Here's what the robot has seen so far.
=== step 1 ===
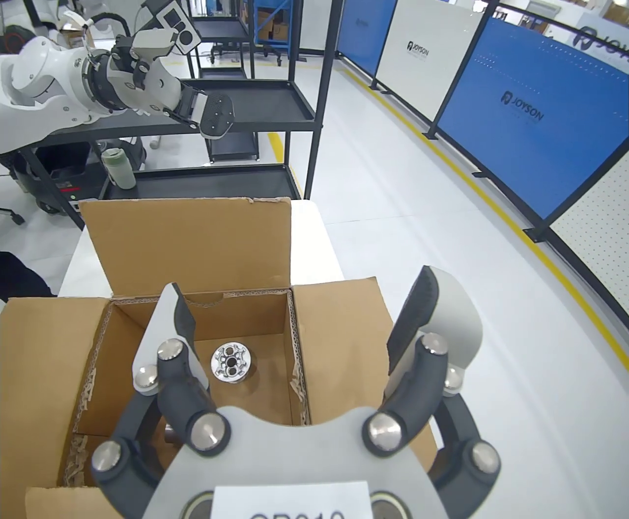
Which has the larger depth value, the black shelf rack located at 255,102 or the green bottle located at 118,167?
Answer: green bottle
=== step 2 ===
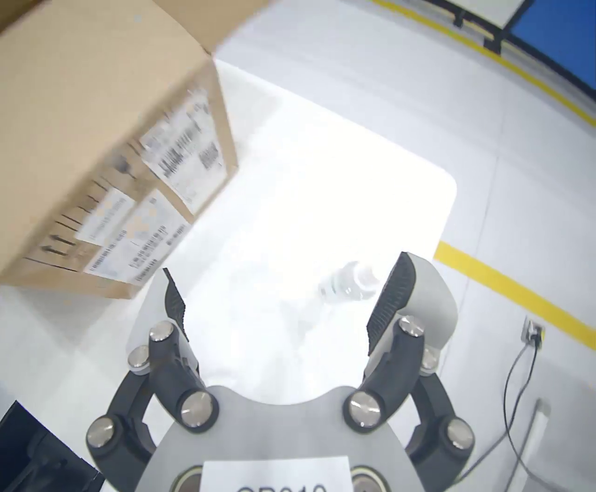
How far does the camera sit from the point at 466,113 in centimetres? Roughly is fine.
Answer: 117
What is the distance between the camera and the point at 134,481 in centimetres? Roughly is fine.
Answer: 5
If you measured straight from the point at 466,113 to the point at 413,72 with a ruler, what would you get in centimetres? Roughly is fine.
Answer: 39
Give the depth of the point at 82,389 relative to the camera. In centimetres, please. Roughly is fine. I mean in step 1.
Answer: 23
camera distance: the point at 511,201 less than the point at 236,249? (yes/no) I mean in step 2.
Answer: no
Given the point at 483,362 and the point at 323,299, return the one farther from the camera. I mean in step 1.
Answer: point at 483,362
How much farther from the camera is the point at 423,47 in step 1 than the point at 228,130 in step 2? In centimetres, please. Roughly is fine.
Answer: 198
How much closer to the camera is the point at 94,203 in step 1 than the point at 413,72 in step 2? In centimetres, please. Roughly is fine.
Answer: 99
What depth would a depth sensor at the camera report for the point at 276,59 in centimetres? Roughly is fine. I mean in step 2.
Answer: 119
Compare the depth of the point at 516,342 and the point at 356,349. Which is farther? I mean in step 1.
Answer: point at 516,342
